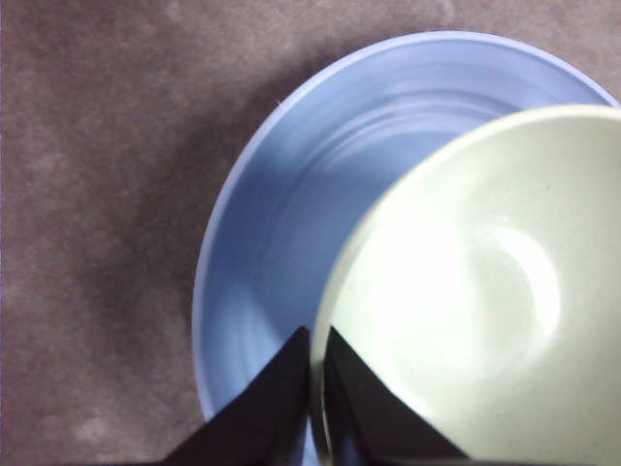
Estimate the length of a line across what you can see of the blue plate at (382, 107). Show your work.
Real span ≈ 15.3 cm
Edge pixels: (193, 299), (525, 44)
Span in pixels = √((525 − 193)² + (299 − 44)²) = 419 px
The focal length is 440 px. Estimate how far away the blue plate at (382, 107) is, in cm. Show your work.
Depth = focal length × real span / span in pixels = 440 × 15.3 / 419 = 16.1 cm
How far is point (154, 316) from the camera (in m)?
0.155
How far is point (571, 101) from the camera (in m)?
0.179
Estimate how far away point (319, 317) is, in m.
0.100
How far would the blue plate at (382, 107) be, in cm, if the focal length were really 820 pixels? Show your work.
Depth = focal length × real span / span in pixels = 820 × 15.3 / 419 = 29.9 cm
